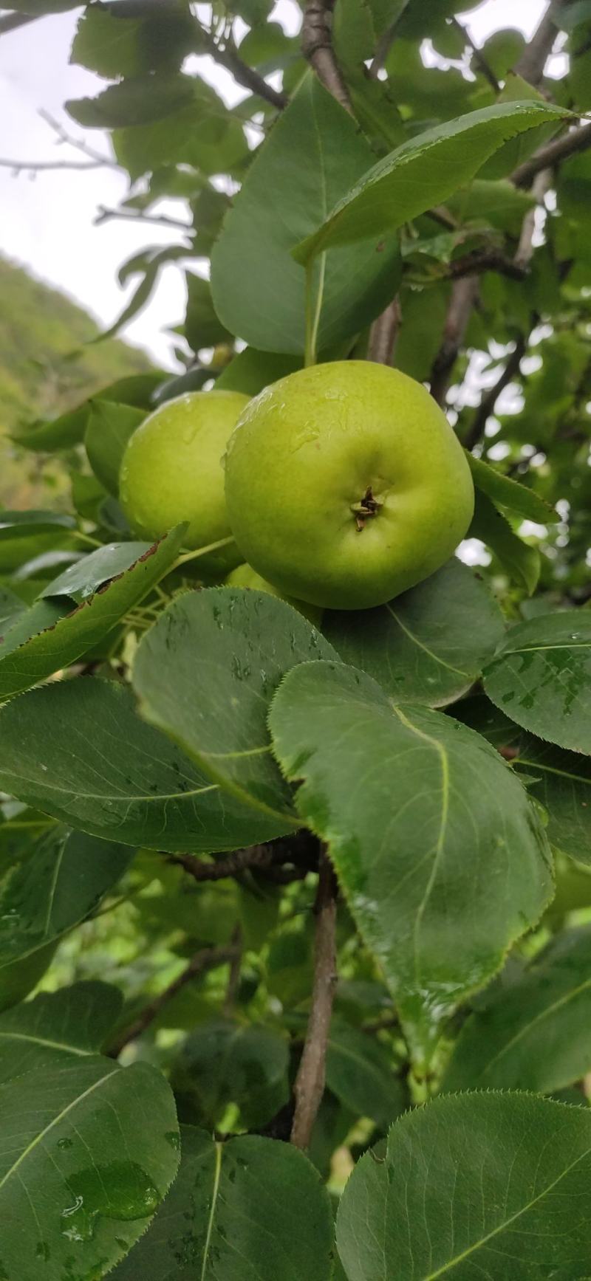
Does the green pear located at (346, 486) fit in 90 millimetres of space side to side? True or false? True
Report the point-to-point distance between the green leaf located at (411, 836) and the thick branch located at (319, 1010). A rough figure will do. Looks like 122 millimetres.
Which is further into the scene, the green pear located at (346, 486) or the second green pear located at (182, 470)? The farther one is the second green pear.
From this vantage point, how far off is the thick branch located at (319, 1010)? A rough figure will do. That's 302 millimetres.
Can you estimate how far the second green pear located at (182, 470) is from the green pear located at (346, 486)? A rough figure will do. Around 72 millimetres.
